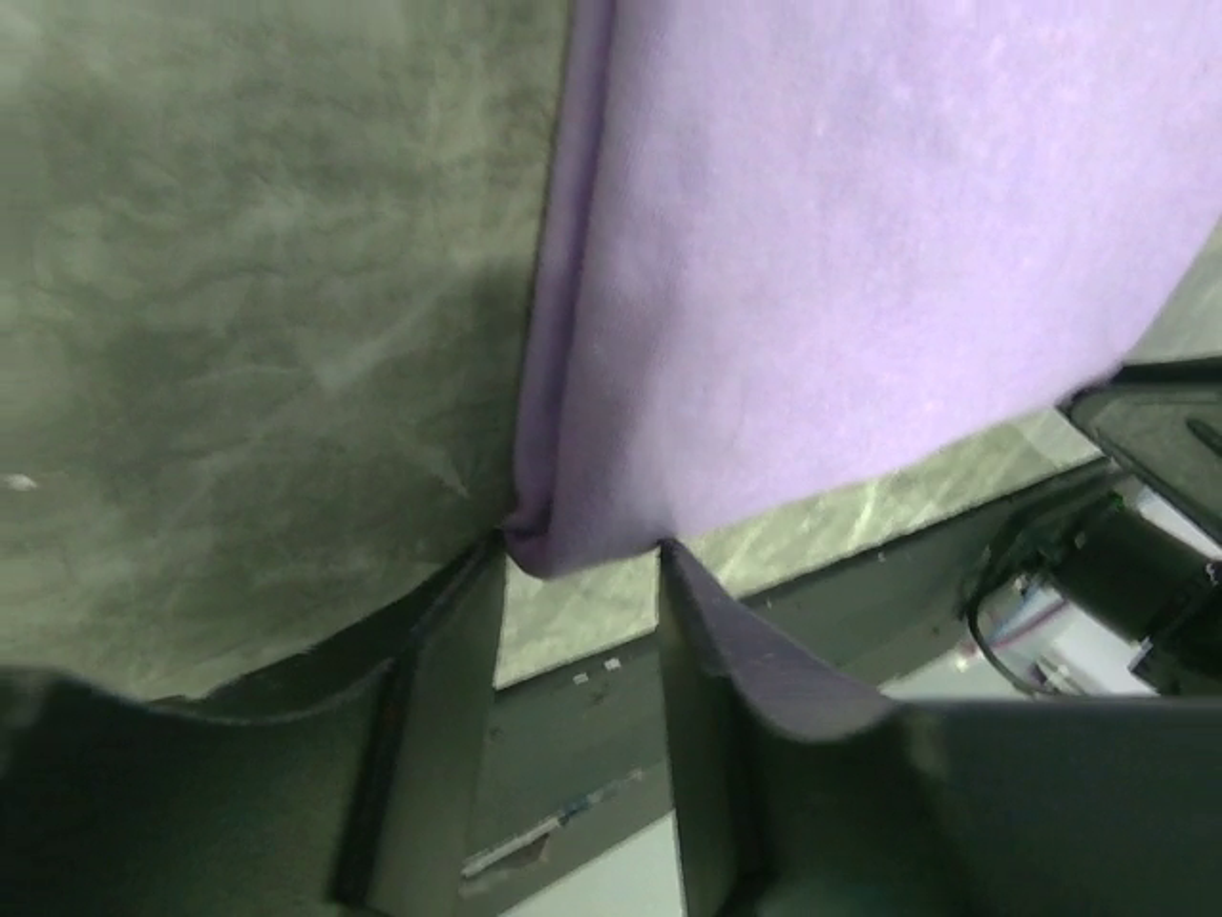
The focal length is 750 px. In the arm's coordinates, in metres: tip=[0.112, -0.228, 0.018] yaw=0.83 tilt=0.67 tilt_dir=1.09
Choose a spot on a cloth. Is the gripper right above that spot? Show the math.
Cloth: pixel (850, 234)
Where the gripper would land: (578, 552)
Offset right in the image ≈ 0.064 m
Offset up in the image ≈ 0.050 m
Image right, in the arm's axes = (cos(yaw), sin(yaw)) = (cos(0.83), sin(0.83)) = (0.675, 0.738)
Image up, in the arm's axes = (-sin(yaw), cos(yaw)) = (-0.738, 0.675)
Move = offset right × image right + offset up × image up = 0.064 × (0.675, 0.738) + 0.050 × (-0.738, 0.675) = (0.006, 0.081) m
Goal = tip + move = (0.112, -0.228) + (0.006, 0.081) = (0.118, -0.147) m
Distance to move = √(0.006² + 0.081²) = 0.081 m
Lined up (within 0.02 m)? 0.081 ≥ 0.02, so no
